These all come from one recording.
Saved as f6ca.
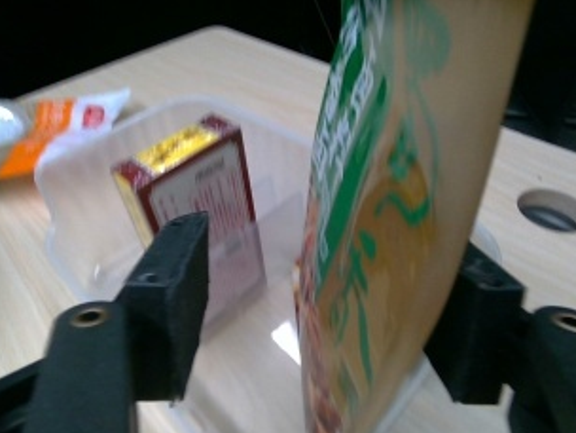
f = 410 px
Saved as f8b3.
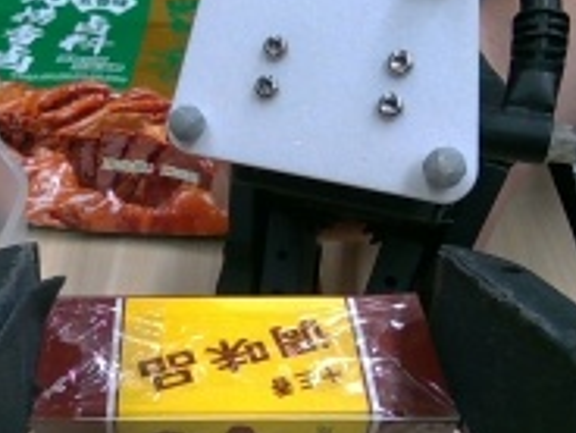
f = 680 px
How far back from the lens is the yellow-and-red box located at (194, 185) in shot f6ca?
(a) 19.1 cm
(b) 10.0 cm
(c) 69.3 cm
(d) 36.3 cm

a

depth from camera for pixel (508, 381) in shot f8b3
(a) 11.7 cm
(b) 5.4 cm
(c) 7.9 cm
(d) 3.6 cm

c

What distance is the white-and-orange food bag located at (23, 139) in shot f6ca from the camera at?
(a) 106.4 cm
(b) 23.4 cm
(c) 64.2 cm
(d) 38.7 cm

d

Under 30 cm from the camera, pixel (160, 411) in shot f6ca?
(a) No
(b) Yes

b

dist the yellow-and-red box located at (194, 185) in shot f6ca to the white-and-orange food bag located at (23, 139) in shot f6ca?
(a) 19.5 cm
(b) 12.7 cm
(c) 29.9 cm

c

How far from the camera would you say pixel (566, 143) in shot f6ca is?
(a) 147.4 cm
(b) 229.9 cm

a

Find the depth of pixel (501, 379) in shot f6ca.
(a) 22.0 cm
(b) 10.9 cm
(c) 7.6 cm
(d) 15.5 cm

c

